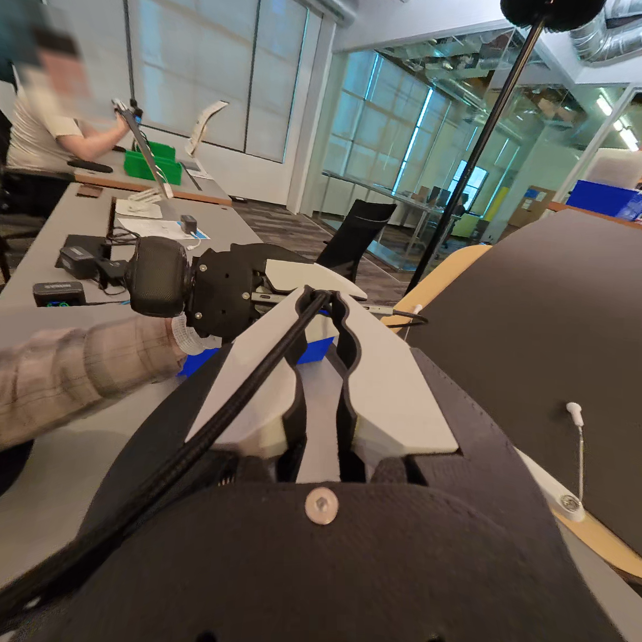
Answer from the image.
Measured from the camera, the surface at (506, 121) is 4257 millimeters away.
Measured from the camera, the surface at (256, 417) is 70 millimeters away.
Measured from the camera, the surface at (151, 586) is 40 millimeters away.
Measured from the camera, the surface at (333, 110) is 4503 millimeters away.
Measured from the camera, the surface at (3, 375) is 253 millimeters away.
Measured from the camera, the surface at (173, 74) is 3665 millimeters away.
